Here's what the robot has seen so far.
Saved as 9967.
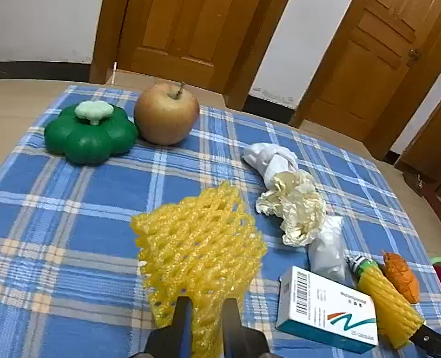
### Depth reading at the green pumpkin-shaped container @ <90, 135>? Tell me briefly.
0.8 feet from the camera.

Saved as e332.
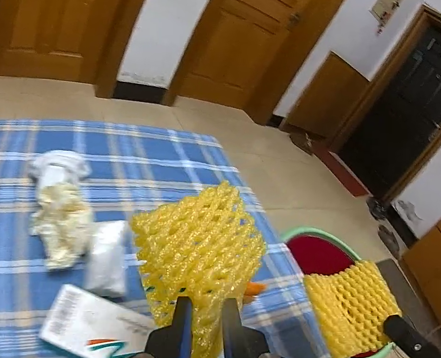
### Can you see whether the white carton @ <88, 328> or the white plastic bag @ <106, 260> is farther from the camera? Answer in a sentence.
The white plastic bag, it's more distant.

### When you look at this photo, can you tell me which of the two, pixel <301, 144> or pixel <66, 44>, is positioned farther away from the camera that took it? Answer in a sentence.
It would be pixel <301, 144>.

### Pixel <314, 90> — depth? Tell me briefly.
Around 7.9 feet.

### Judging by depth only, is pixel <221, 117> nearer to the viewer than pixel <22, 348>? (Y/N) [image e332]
N

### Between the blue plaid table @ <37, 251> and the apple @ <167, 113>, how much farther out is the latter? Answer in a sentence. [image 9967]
My estimate is 0.4 feet.

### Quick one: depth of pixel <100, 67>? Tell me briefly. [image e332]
Looks like 5.4 feet.

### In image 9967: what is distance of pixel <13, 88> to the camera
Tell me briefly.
Estimated at 4.5 feet.

